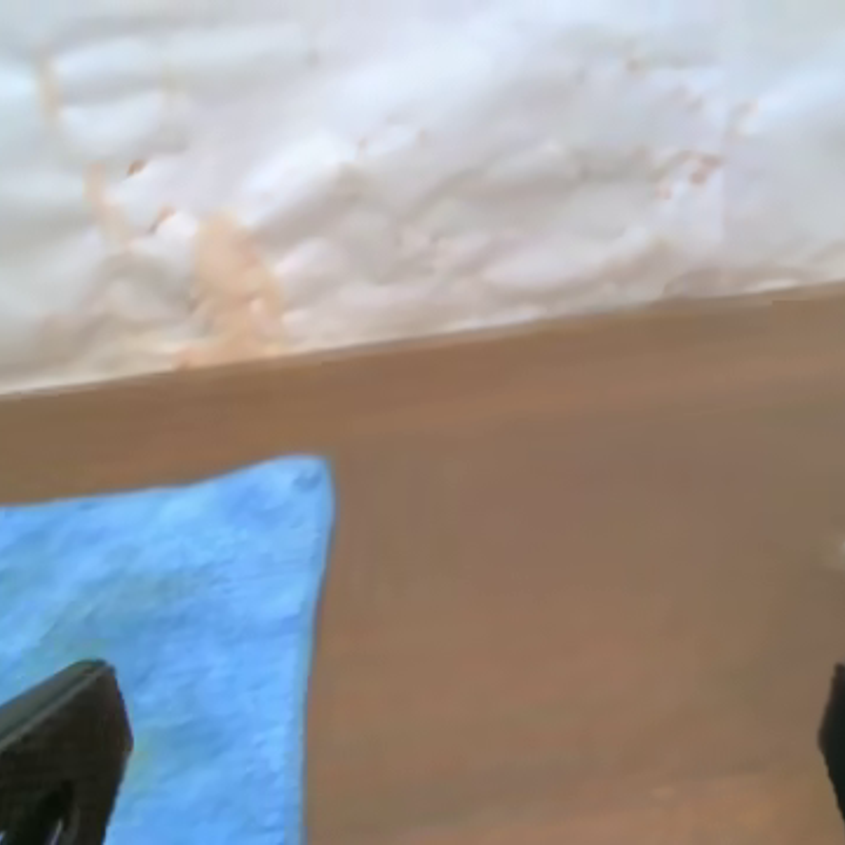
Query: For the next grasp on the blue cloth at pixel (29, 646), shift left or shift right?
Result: left
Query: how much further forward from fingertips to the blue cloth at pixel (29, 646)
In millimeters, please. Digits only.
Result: 187
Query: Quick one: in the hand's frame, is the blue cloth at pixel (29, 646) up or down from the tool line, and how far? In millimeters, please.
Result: 177 down
